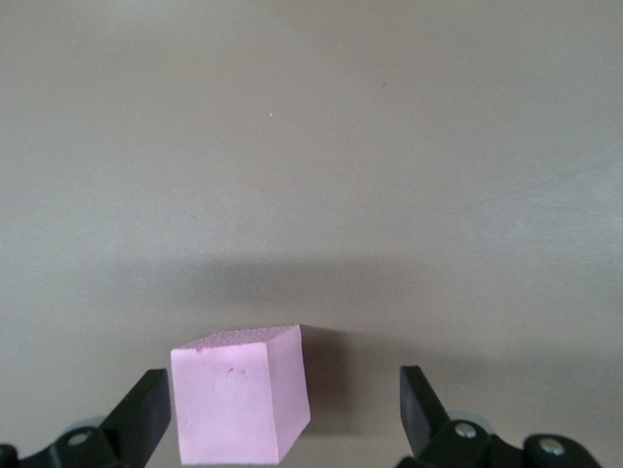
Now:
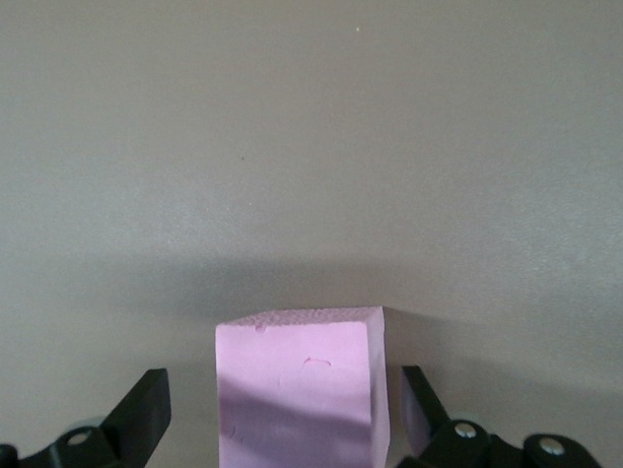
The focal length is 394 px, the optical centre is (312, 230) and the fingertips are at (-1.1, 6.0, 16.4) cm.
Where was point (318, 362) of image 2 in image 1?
[238, 371]
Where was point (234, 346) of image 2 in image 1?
[183, 363]
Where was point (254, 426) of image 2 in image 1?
[199, 417]
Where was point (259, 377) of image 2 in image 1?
[200, 382]
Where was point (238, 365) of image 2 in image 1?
[187, 375]
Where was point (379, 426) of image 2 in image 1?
[289, 416]
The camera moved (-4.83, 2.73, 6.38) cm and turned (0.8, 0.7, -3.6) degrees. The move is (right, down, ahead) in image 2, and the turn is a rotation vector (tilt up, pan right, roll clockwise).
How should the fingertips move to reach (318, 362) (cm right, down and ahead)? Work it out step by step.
Same point in image 1: (238, 371)
Lens distortion: small
Without the rotation = (238, 371) rotated by (-0.8, -0.7, 3.6) degrees = (224, 372)
Parallax in x = 224 - 318 = -94 px
Pixels from centre = 224 - 312 = -88 px
Depth = (focal length * move right - pixels from centre * move ahead) / parallax = (394 * (-4.83) - (-88) * 6.38) / (-94) = (-1903.02 - (-561.44)) / (-94) = -1341.58 / (-94) = 14.3 cm
Right of the camera = (x - centre x) * depth / focal length = (318 - 312) * 14.3 / 394 = 0.2 cm
Down from the camera = (y - centre y) * depth / focal length = (362 - 230) * 14.3 / 394 = 4.8 cm
From the fingertips = (right, down, depth) - fingertips = (0.2, 4.8, 14.3) - (-1.1, 6.0, 16.4) = (1.3, -1.2, -2.1) cm
Between the fingers? maybe
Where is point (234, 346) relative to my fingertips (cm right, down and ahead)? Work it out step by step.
Same point in image 1: (183, 363)
Lens distortion: small
Without the rotation = (183, 363) rotated by (-0.8, -0.7, 3.6) degrees = (169, 361)
Parallax in x = 169 - 234 = -65 px
Pixels from centre = 169 - 312 = -143 px
Depth = (focal length * move right - pixels from centre * move ahead) / parallax = (394 * (-4.83) - (-143) * 6.38) / (-65) = (-1903.02 - (-912.34)) / (-65) = -990.68 / (-65) = 15.2 cm
Right of the camera = (x - centre x) * depth / focal length = (234 - 312) * 15.2 / 394 = -3.0 cm
Down from the camera = (y - centre y) * depth / focal length = (346 - 230) * 15.2 / 394 = 4.5 cm
From the fingertips = (right, down, depth) - fingertips = (-3.0, 4.5, 15.2) - (-1.1, 6.0, 16.4) = (-1.9, -1.5, -1.2) cm
Between the fingers? maybe
